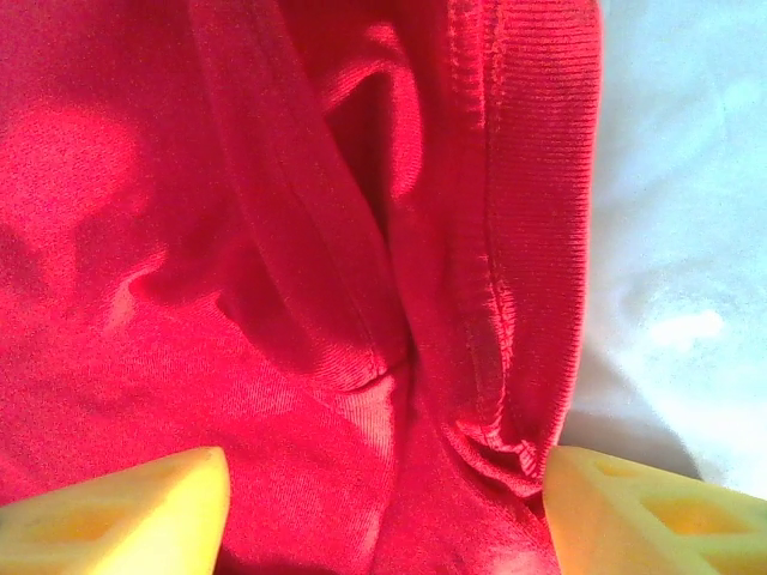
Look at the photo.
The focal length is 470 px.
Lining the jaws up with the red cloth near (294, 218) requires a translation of 0.019 m to the left and 0.044 m up.
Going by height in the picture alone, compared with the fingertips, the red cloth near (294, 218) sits higher.
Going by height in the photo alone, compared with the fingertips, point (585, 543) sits lower.
